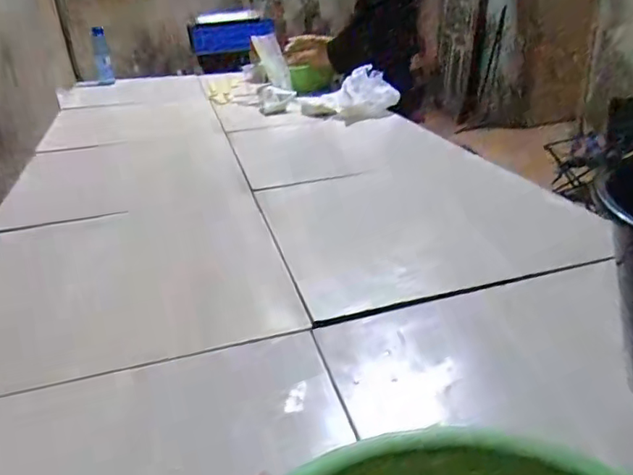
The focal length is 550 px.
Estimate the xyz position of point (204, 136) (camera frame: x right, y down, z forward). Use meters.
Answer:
(-0.331, -0.299, 1.636)

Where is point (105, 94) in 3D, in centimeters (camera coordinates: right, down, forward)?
(-84.9, -57.5, 222.5)

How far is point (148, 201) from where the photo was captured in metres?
1.153

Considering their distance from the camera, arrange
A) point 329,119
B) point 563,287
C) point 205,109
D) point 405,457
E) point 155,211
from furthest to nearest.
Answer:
point 205,109
point 329,119
point 155,211
point 563,287
point 405,457

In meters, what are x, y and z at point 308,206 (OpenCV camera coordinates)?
(-0.015, -0.055, 0.994)

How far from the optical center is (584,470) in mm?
339

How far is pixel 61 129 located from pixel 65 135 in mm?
47

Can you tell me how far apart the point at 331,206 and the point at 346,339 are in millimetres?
369

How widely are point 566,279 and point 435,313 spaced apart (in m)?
0.155

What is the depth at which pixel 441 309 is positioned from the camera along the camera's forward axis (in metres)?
0.660

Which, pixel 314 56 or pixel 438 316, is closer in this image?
pixel 438 316

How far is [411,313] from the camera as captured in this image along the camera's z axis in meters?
0.670

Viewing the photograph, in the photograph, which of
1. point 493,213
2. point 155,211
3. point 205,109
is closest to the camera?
point 493,213

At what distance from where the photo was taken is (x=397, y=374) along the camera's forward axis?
58.9 centimetres

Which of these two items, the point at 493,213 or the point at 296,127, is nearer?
the point at 493,213

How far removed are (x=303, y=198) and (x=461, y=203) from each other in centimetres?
28.5

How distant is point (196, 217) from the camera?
105.1cm

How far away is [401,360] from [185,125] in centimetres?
134.9

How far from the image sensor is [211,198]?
1.112m

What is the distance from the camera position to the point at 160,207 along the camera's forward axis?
3.647 feet

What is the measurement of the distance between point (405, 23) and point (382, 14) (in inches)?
3.60

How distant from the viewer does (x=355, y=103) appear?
1.644 meters

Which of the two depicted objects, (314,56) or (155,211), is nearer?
(155,211)
